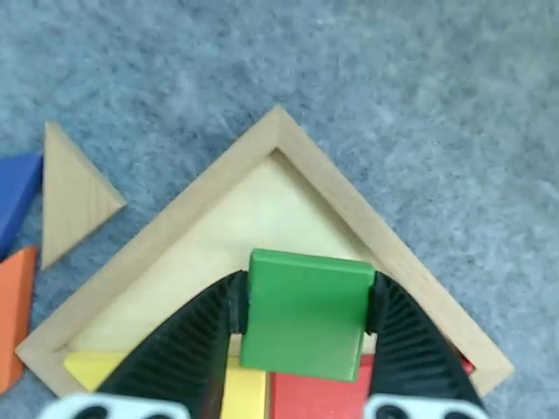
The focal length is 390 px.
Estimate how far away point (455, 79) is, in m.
0.138
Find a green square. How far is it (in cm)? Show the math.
Location: (304, 319)
Edges: (298, 374), (313, 256)
Size in pixels = √((313 - 298)² + (374 - 256)²) = 119 px
True size ≈ 3.6 cm
Depth = focal length × true size / size in pixels = 390 × 3.6 / 119 = 11.8 cm
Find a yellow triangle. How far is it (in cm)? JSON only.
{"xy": [245, 398], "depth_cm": 13.3}
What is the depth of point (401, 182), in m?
0.140
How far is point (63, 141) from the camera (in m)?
0.125
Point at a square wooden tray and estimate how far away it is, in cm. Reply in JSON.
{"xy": [341, 190], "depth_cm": 13.1}
